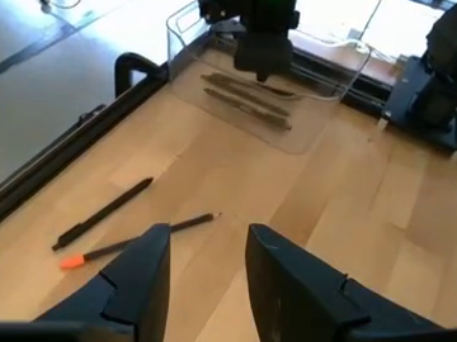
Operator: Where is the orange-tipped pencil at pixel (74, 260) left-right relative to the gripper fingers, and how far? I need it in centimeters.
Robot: 11.2 left
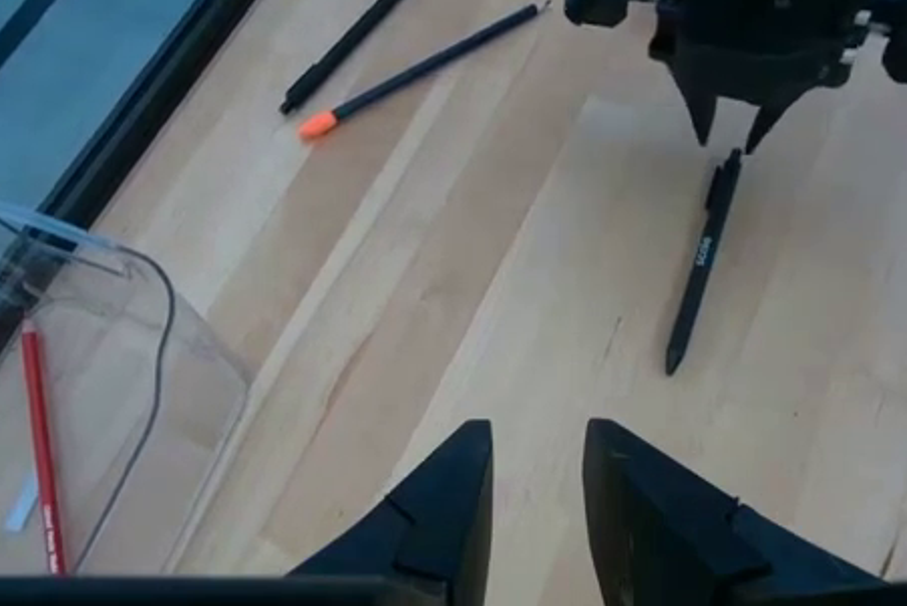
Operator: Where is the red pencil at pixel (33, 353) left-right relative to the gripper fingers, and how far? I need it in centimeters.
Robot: 26.6 left
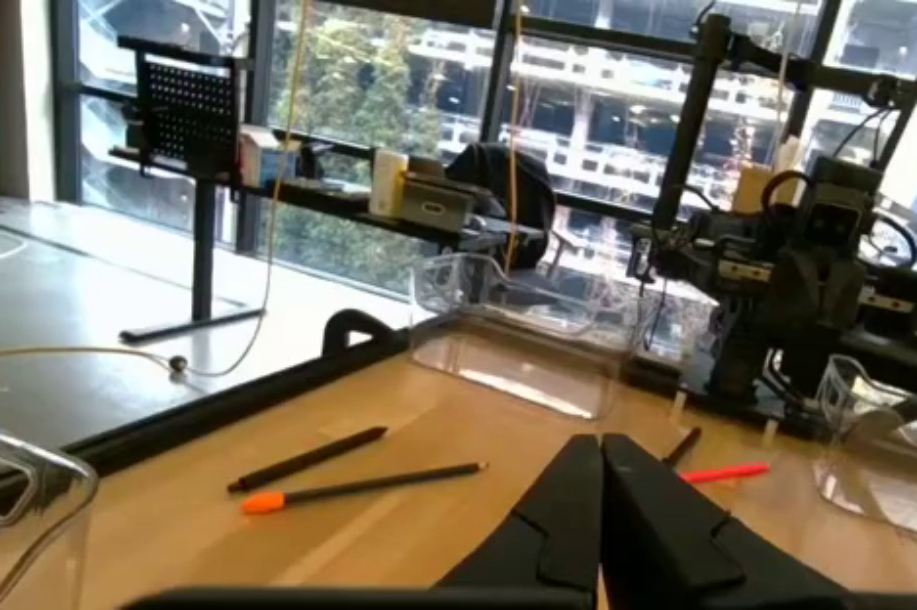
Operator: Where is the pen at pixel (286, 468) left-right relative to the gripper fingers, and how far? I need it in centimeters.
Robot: 19.1 left
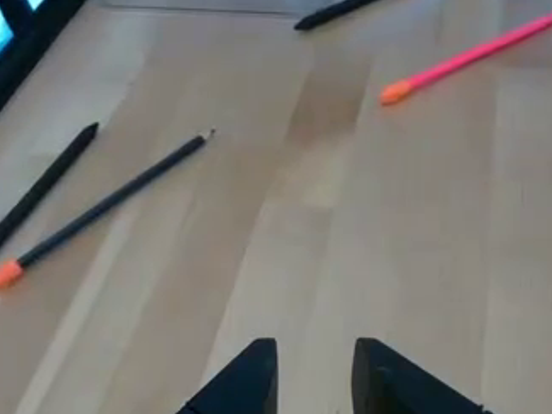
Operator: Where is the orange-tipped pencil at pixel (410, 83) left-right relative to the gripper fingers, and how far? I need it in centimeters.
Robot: 9.4 right
